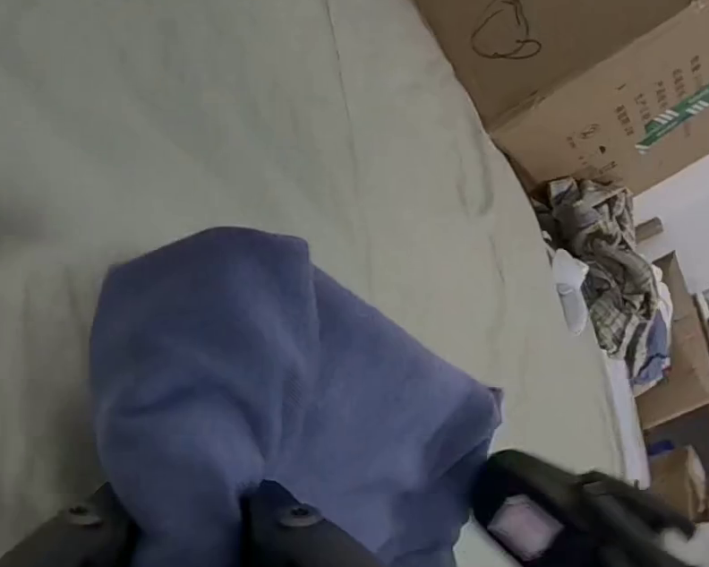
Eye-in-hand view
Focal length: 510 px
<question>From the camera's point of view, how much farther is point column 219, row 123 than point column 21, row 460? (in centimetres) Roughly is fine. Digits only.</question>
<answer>13</answer>
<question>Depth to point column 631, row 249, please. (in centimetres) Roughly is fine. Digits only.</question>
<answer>85</answer>
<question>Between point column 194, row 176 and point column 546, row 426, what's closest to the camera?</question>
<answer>point column 194, row 176</answer>
